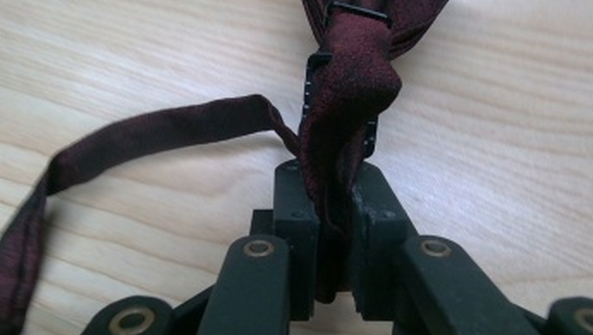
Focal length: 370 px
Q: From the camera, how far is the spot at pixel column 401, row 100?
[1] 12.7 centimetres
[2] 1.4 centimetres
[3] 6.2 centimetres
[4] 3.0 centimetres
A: [1] 12.7 centimetres
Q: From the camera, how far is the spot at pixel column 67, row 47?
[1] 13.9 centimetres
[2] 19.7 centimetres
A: [1] 13.9 centimetres
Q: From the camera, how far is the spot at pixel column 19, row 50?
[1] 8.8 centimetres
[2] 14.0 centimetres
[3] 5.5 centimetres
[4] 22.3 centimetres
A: [2] 14.0 centimetres
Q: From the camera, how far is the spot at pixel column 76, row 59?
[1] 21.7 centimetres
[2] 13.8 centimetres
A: [2] 13.8 centimetres
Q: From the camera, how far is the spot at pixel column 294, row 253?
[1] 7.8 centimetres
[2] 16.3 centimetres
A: [1] 7.8 centimetres
